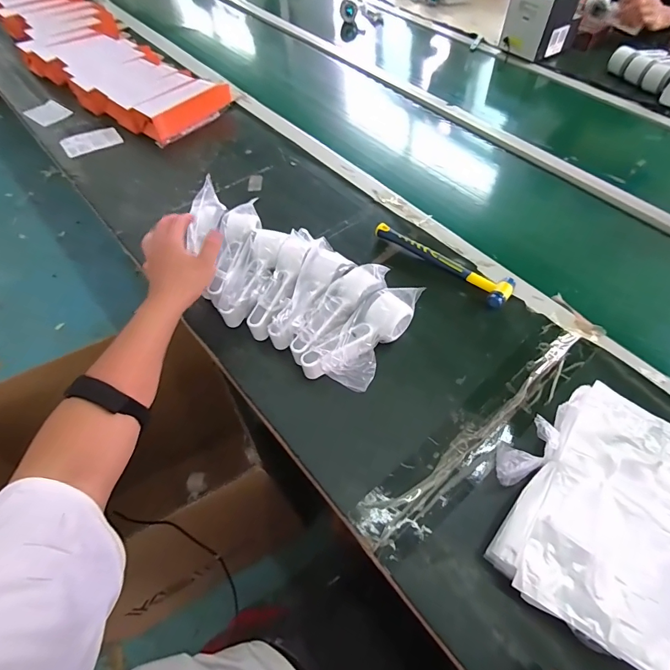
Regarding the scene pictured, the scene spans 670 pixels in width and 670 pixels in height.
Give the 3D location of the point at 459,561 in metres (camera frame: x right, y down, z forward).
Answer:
(0.133, 0.237, 0.396)

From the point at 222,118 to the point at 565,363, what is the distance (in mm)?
900

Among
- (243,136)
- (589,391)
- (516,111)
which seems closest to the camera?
(589,391)

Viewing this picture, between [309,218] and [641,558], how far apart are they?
0.65 meters

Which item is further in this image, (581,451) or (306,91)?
(306,91)

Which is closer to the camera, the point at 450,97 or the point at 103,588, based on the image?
the point at 103,588

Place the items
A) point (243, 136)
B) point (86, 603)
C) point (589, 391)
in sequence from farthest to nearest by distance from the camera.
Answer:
point (243, 136)
point (589, 391)
point (86, 603)

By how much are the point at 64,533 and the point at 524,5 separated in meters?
1.40

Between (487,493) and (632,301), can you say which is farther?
(632,301)

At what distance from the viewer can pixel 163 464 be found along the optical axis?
110.5cm

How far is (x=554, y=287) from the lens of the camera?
0.61m

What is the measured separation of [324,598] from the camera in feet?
1.77

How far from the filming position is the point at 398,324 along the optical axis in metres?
0.52

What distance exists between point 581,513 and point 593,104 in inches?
66.61

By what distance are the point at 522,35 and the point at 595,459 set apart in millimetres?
1141

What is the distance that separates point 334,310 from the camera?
53.7 cm

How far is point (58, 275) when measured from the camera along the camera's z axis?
1.71m

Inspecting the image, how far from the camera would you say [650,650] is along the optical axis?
309mm

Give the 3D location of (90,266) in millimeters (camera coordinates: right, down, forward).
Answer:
(-1002, -284, 1705)

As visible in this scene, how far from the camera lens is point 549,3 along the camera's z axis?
933 mm

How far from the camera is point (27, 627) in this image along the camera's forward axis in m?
0.24

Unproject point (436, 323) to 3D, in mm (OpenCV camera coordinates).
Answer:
(155, -17, 570)

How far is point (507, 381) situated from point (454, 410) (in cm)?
8.8
